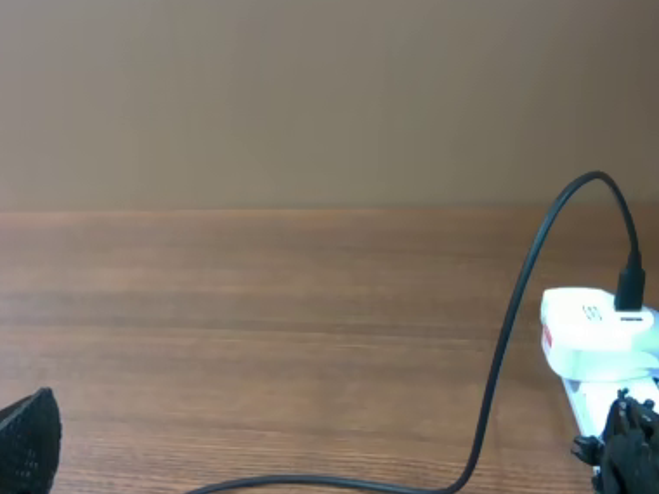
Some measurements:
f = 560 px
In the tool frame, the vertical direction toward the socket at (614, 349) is down.
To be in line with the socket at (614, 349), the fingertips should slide 0.160 meters right.
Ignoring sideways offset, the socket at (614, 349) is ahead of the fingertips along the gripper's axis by 0.187 meters.
